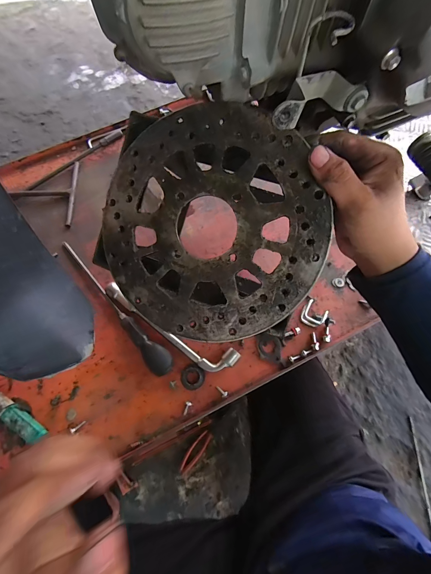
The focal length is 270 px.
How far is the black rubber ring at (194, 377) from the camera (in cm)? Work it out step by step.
Edges: (192, 364), (192, 390)
True span: about 3.8 cm
Span in pixels = 390 - 364 = 26 px
Distance from the camera = focal length * true span / span in pixels = 270 * 3.8 / 26 = 39.5 cm
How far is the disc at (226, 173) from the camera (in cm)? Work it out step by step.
Edges: (213, 103), (213, 343)
True span: about 22.3 cm
Span in pixels = 343 - 103 = 240 px
Distance from the camera = focal length * true span / span in pixels = 270 * 22.3 / 240 = 25.1 cm
